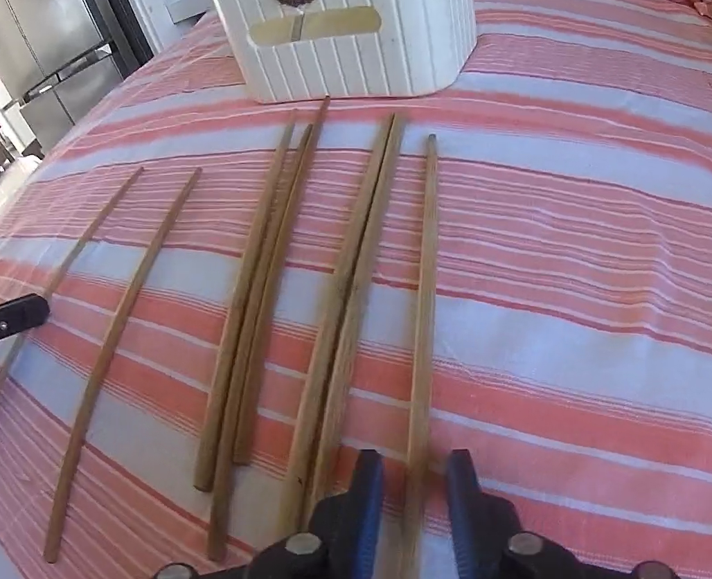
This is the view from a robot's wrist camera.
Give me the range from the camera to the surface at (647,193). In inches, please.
Around 6.4 in
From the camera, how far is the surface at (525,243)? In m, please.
Around 0.163 m
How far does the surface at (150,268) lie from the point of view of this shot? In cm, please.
Around 21.4 cm
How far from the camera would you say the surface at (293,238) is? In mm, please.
Around 196 mm
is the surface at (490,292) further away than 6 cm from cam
Yes
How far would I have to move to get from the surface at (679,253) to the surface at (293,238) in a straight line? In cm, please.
Around 17.2 cm
